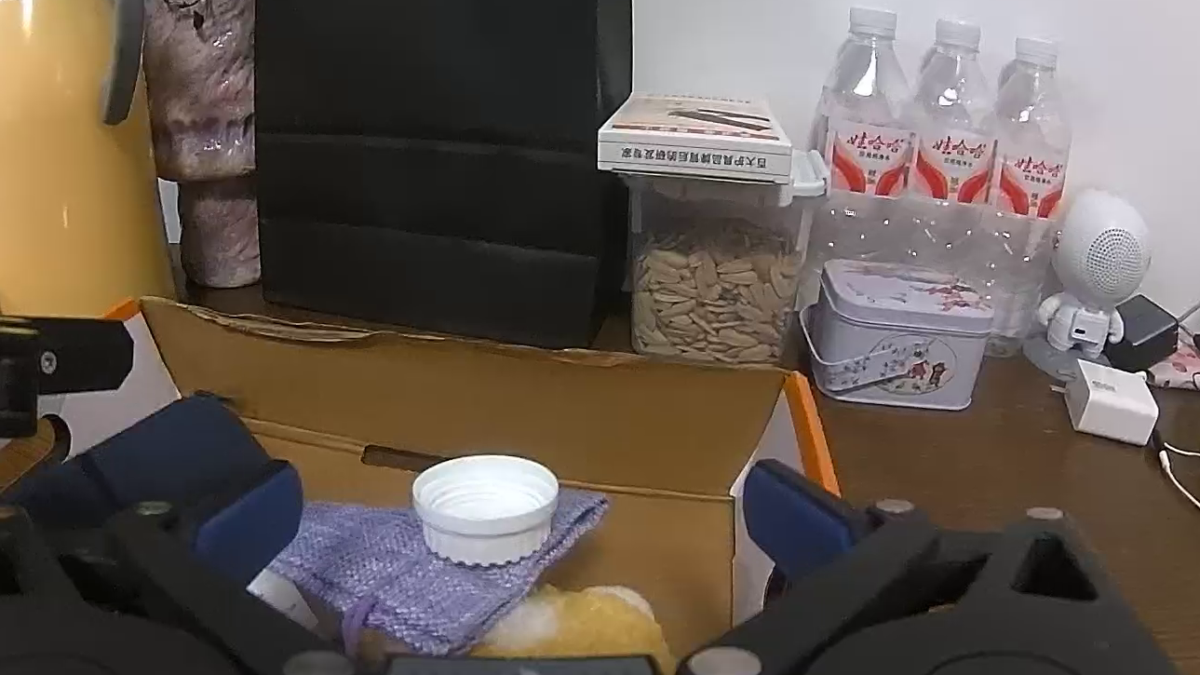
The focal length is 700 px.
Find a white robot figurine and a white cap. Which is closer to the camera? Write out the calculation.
White robot figurine: at (1096, 270), depth ≈ 35.8 cm
White cap: at (486, 507), depth ≈ 18.4 cm
Comparison: 18.4 < 35.8
Closer to the camera: white cap
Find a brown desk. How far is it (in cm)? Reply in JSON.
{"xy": [993, 465], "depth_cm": 30.7}
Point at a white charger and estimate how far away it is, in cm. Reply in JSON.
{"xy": [1110, 410], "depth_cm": 30.7}
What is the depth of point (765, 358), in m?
0.404
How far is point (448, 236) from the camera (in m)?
0.444
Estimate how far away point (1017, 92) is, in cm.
37.4
